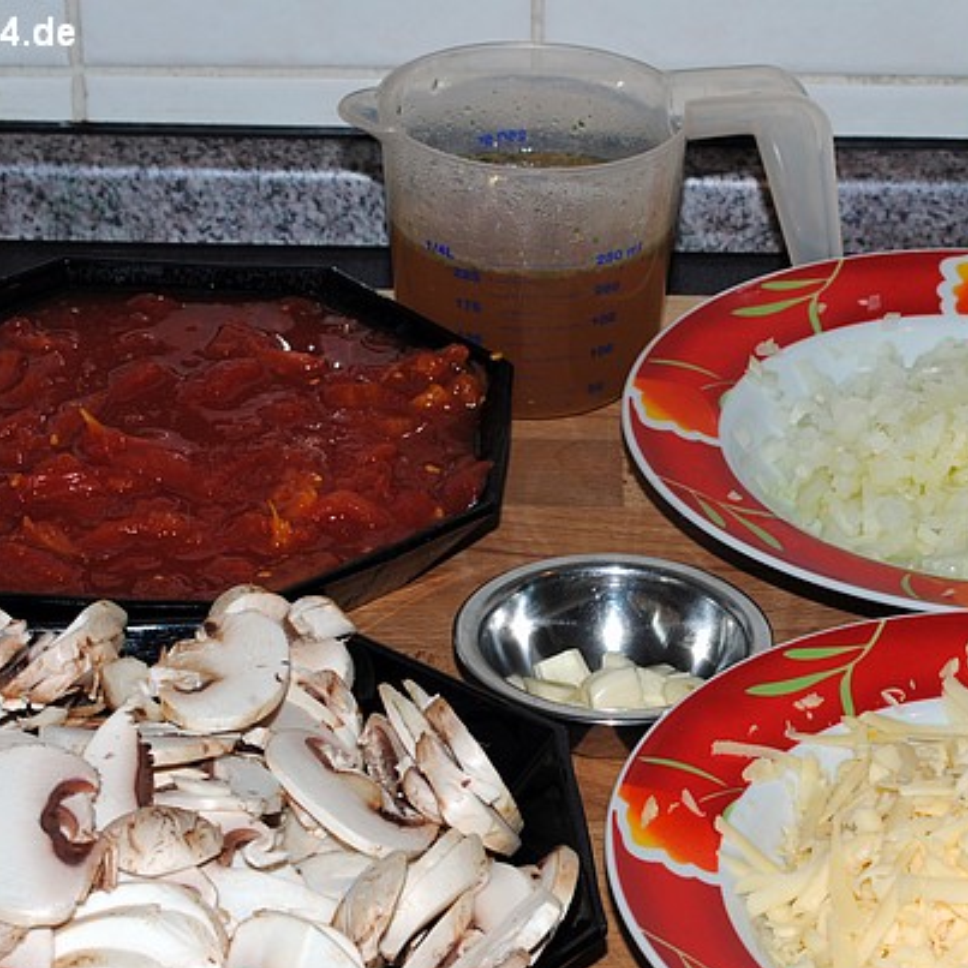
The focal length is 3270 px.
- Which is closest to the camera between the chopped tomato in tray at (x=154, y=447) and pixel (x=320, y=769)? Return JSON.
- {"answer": "pixel (x=320, y=769)"}
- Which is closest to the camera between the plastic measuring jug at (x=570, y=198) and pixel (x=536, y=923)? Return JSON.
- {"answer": "pixel (x=536, y=923)"}
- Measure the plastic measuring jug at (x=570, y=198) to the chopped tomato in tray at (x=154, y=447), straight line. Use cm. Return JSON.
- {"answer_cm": 15.0}
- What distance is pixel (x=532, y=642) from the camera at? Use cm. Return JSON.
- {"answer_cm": 98.0}
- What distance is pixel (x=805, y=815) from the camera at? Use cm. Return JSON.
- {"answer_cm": 86.9}
